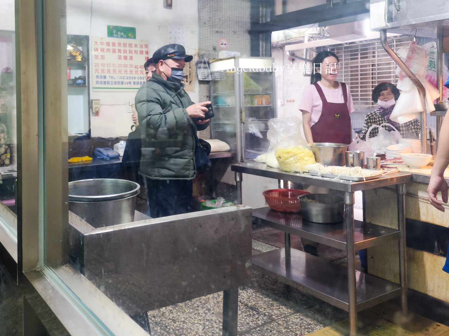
[INFO] proximity winner the stainless steel pot at <103, 200> vs the spot at pixel <158, 32>: the stainless steel pot at <103, 200>
[INFO] proximity winner the plastic bag of noodles at <289, 144> vs the man wearing black cap at <168, 133>: the plastic bag of noodles
[INFO] proximity winner the spot at pixel <380, 51> vs the spot at pixel <47, 42>: the spot at pixel <380, 51>
[INFO] the spot at pixel <37, 41> z-depth: 256 centimetres
